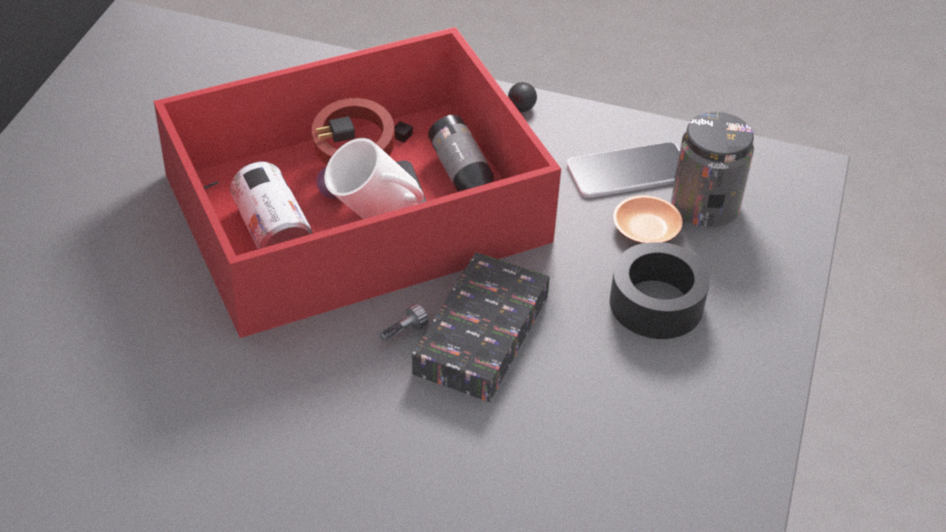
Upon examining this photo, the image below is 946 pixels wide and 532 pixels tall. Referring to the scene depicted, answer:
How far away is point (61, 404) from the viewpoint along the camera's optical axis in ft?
4.910

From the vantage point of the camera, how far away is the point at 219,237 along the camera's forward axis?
151.4cm

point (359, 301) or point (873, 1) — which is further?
point (873, 1)

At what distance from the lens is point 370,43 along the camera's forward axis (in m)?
3.546

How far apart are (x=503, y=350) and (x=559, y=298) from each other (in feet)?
0.456

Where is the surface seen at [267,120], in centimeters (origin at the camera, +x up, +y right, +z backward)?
(18.5, -26.0, -175.8)

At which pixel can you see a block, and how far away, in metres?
[403, 131], 1.809 metres

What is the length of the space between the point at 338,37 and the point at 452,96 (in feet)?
5.802

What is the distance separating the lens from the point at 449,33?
5.875ft

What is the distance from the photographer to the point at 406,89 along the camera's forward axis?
1824 mm

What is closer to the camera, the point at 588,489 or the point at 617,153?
the point at 588,489

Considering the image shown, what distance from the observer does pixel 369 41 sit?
355.2 centimetres

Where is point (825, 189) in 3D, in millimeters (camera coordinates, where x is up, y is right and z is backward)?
(98, 453, -1783)

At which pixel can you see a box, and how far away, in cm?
(480,326), 154.7 cm

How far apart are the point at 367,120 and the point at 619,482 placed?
1.926 ft

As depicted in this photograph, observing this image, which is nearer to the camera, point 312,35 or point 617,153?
point 617,153

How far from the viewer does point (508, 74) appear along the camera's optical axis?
347.4 centimetres

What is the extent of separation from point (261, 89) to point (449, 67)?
259 mm

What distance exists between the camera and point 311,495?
56.09 inches
